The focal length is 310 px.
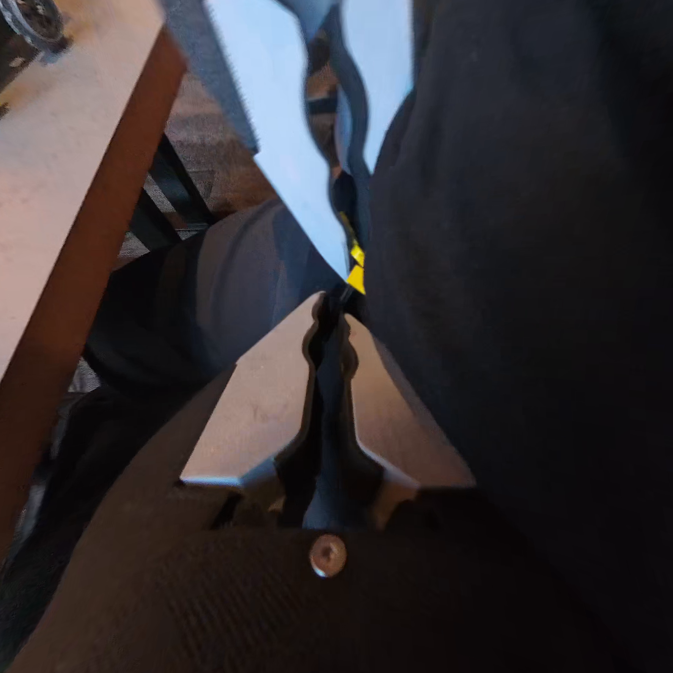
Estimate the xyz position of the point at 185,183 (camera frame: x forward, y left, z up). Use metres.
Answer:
(0.907, 0.448, 0.453)

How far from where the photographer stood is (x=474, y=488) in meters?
0.064

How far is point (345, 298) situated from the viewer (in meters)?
0.141

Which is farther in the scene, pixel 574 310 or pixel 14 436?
pixel 14 436

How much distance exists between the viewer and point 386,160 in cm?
10.9

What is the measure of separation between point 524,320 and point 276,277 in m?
0.210

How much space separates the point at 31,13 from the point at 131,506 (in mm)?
330

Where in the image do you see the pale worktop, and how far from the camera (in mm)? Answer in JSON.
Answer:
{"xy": [35, 167], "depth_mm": 177}

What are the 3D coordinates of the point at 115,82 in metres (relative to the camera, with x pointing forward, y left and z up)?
(0.207, 0.149, 0.171)

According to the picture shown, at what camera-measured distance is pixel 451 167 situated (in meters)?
0.070

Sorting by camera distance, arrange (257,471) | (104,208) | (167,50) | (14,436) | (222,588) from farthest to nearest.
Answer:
(167,50)
(104,208)
(14,436)
(257,471)
(222,588)

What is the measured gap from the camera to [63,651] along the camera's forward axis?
40mm

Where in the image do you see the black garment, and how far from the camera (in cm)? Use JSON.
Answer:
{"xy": [539, 253], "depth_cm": 5.4}

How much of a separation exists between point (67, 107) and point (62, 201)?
87 millimetres

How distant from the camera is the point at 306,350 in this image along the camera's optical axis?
104mm

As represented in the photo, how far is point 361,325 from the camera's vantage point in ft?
0.380

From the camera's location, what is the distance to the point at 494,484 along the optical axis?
6.3 centimetres

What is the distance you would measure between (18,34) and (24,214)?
0.584 feet

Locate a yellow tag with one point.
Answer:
(356,279)

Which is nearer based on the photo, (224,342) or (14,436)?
(14,436)
